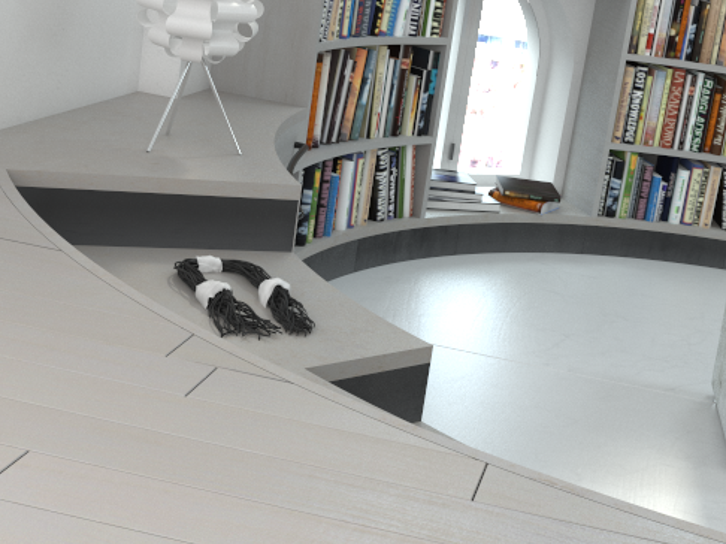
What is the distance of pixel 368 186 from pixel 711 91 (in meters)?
1.71

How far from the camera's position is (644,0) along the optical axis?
5.51 meters

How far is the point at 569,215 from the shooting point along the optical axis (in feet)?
18.8

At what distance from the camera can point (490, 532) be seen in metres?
1.65

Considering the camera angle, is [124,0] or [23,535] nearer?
[23,535]

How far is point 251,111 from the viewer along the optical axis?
13.6 ft

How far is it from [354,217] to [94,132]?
1.61 metres

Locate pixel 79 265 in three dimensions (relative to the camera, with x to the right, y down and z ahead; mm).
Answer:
(-508, -13, 2454)

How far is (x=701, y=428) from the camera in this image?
3.98m

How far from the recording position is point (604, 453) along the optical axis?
3.70 meters

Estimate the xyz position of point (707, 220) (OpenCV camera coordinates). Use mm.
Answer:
(1548, -230, 5845)

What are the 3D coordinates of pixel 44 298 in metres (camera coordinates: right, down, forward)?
(-0.53, 0.04, 2.26)

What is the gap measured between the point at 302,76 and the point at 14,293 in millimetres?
2215

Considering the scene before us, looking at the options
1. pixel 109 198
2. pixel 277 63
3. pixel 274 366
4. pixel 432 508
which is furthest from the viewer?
pixel 277 63

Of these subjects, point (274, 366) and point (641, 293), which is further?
point (641, 293)

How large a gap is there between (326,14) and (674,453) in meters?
1.83

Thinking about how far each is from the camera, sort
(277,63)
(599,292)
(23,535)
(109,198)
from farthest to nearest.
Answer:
(599,292) > (277,63) > (109,198) > (23,535)

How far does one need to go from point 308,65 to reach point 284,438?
8.67ft

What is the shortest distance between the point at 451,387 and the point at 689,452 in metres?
0.74

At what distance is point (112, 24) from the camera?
155 inches

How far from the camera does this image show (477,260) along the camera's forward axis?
546cm

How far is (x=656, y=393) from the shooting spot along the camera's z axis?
422 cm

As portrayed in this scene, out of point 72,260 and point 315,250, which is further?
point 315,250
